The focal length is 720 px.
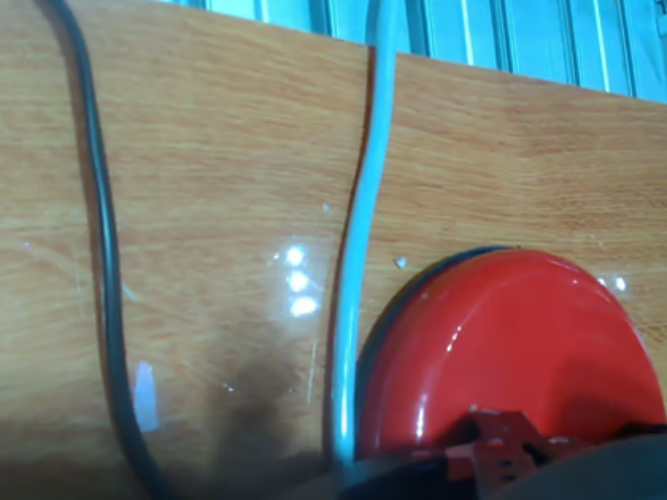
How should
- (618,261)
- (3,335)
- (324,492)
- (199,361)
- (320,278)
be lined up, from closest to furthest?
(324,492), (3,335), (199,361), (320,278), (618,261)

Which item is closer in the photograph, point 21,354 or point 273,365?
point 21,354

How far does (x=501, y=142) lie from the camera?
278mm

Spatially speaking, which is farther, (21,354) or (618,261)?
(618,261)

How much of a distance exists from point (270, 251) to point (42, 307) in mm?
64

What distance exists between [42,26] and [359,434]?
13.8 cm

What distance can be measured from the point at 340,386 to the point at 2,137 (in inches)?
4.35

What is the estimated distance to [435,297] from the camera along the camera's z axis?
8.84 inches

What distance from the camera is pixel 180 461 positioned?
18.7 cm

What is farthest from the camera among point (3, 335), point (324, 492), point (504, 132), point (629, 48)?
point (629, 48)

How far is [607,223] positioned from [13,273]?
0.24 metres

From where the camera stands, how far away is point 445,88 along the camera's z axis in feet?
0.87

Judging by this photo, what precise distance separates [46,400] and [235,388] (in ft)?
0.16

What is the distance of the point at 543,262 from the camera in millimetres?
247

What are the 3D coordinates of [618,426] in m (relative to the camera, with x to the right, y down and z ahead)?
(0.103, 0.064, 0.253)

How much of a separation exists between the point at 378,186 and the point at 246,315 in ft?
0.20

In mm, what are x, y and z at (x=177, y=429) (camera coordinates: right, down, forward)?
(-40, 46, 188)

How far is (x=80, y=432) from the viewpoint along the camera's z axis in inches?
6.87

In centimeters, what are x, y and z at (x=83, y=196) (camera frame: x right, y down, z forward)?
(-6.2, -1.3, 18.4)

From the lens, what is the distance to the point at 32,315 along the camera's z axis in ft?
0.57

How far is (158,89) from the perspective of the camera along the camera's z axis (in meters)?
0.20

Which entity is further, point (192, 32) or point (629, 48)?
point (629, 48)

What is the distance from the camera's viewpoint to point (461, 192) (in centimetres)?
26.1
